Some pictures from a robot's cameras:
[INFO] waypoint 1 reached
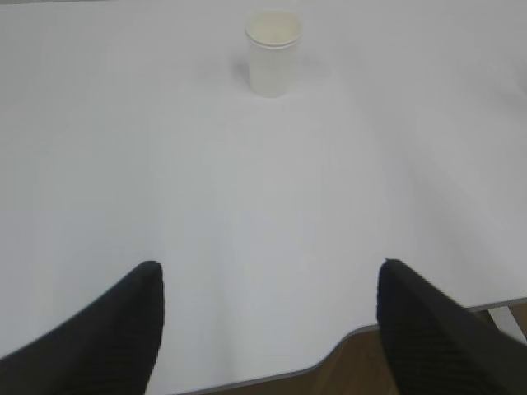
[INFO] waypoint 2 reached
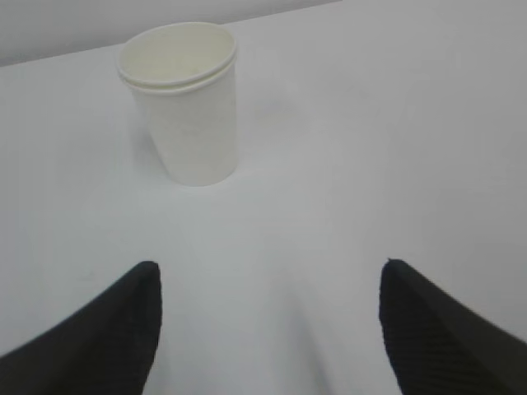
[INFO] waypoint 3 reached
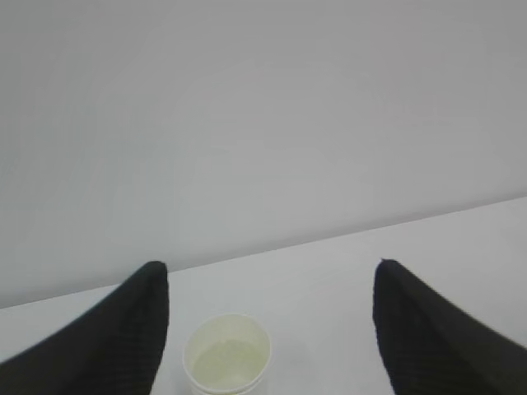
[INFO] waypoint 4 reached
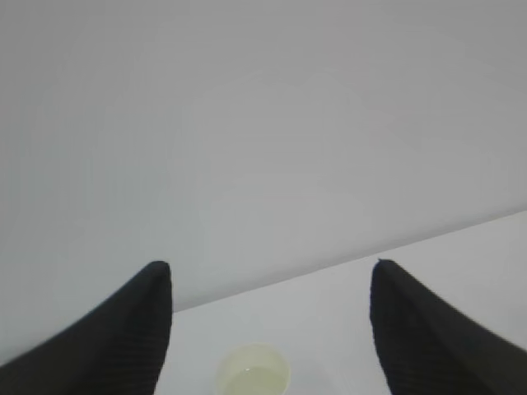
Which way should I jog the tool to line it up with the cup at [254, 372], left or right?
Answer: left
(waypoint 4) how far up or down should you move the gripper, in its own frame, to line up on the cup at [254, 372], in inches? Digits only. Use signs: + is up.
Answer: -9
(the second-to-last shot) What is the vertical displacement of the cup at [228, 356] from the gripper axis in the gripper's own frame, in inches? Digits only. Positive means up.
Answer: -8
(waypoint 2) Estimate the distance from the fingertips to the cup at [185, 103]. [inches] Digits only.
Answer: 6
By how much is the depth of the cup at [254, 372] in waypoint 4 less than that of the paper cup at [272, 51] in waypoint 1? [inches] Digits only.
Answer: 3
